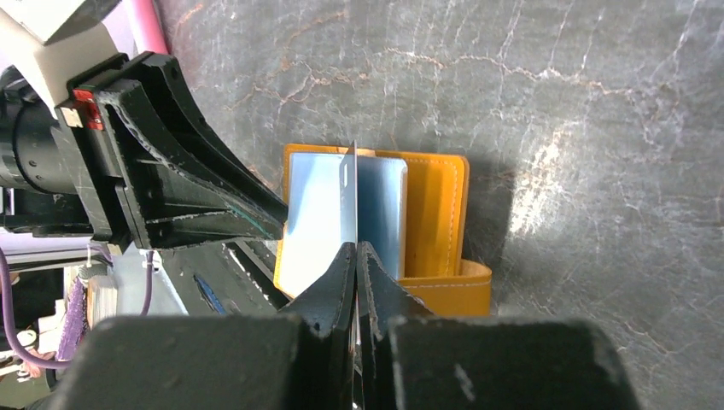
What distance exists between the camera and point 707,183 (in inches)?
4.12

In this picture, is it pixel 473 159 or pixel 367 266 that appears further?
pixel 473 159

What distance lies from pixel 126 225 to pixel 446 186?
0.596ft

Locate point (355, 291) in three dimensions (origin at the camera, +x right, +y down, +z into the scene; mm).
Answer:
(-1, 23, 98)

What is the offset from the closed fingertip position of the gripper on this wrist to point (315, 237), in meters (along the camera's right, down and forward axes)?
(-0.025, 0.001, 0.064)

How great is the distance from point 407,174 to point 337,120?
0.282 ft

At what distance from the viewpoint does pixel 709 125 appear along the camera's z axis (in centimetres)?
10.4

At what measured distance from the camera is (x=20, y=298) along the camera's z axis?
3.948 ft

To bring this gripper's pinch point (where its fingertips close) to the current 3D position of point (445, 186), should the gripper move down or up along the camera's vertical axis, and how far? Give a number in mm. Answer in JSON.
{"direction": "up", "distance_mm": 25}

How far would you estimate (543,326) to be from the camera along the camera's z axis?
33 mm

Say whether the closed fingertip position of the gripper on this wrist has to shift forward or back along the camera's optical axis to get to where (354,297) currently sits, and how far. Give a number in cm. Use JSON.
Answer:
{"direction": "back", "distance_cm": 5.5}

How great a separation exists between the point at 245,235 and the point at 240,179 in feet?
0.12

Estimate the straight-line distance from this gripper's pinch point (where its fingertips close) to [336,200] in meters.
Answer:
0.05

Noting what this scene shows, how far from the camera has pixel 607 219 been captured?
0.12m

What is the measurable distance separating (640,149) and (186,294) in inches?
16.69

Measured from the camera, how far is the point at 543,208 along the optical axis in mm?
137

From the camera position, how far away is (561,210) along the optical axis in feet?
0.44

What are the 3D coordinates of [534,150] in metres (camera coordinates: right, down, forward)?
(0.066, -0.021, 0.139)

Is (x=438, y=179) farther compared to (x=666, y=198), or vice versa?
(x=438, y=179)

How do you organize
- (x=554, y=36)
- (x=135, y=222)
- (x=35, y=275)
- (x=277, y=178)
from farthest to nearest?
(x=35, y=275), (x=277, y=178), (x=135, y=222), (x=554, y=36)

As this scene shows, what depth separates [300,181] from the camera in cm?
23.0

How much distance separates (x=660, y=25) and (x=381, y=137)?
11.9 centimetres

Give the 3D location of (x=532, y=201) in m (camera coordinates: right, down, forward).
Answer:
(0.066, -0.002, 0.140)

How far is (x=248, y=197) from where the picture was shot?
0.744 feet

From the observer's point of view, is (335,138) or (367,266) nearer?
(367,266)

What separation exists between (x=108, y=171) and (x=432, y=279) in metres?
0.17

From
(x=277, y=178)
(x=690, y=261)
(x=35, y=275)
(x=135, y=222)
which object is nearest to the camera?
(x=690, y=261)
